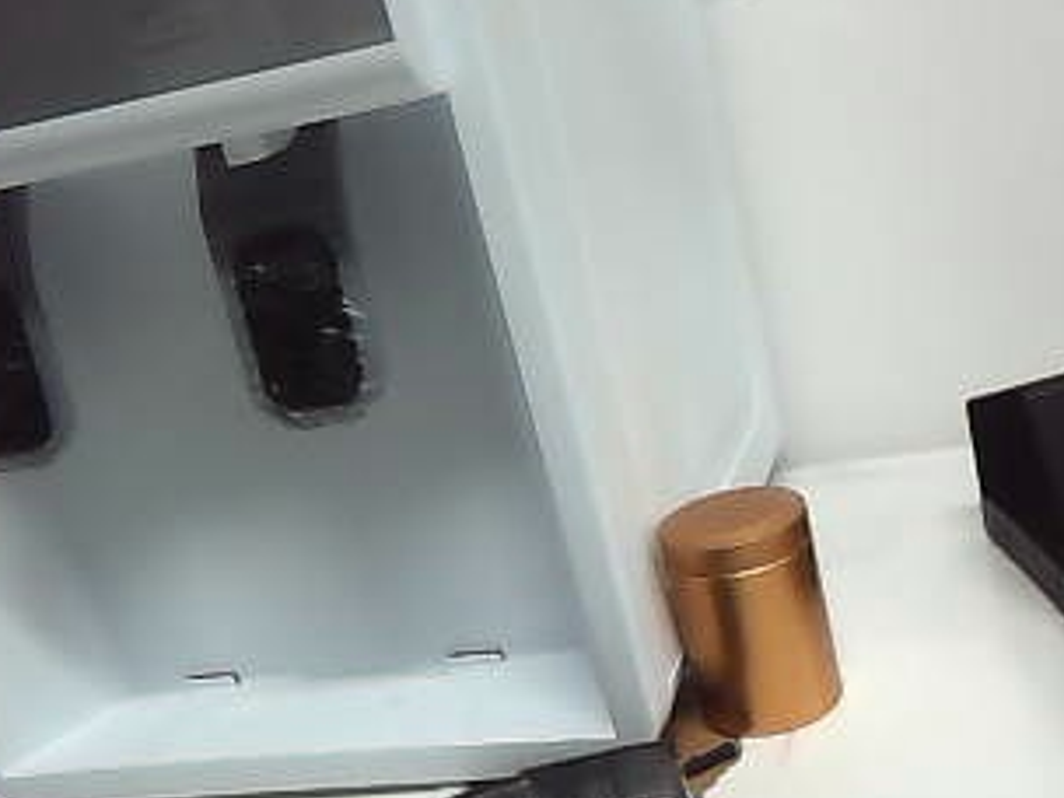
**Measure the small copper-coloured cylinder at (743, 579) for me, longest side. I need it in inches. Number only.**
2.9

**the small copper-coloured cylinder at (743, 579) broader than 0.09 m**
No.

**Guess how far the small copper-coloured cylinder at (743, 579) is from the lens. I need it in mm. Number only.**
458

